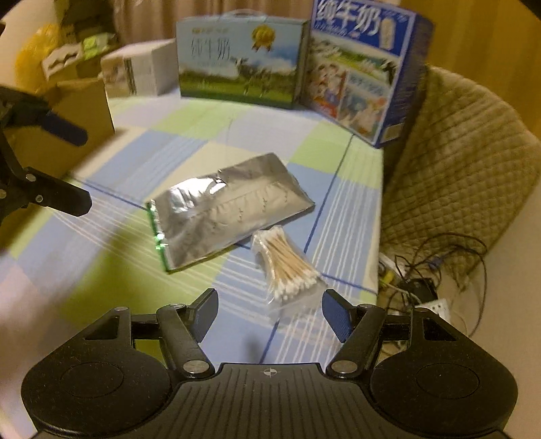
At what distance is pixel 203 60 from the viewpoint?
43.5cm

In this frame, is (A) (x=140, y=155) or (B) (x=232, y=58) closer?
(A) (x=140, y=155)

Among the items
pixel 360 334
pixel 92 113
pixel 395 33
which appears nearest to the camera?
pixel 360 334

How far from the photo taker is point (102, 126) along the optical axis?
1.240 feet

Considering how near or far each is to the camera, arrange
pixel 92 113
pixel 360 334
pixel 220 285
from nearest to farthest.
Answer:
pixel 360 334, pixel 220 285, pixel 92 113

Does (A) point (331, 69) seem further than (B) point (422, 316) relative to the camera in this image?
Yes

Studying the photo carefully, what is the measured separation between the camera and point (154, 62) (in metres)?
0.455

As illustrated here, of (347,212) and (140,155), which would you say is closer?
(347,212)

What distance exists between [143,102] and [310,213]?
1.668 feet

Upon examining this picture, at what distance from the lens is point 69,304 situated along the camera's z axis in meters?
0.202

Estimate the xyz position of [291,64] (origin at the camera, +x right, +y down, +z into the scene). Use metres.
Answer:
(0.041, -0.331, 0.412)

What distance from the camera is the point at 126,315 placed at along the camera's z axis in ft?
0.254

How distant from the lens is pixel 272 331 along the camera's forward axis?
217 millimetres

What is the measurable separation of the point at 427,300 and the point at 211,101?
72.9 centimetres

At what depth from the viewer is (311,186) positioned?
34.5cm

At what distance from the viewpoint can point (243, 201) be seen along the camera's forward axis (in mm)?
265

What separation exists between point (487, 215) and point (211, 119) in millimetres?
726

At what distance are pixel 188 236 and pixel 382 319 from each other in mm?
207

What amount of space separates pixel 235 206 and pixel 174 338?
20.2 centimetres

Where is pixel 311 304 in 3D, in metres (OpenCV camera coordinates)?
(0.039, 0.069, 0.238)

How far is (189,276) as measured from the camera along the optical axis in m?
0.245

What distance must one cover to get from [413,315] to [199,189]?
0.740 ft

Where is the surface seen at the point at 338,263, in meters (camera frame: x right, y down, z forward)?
(0.074, 0.032, 0.270)
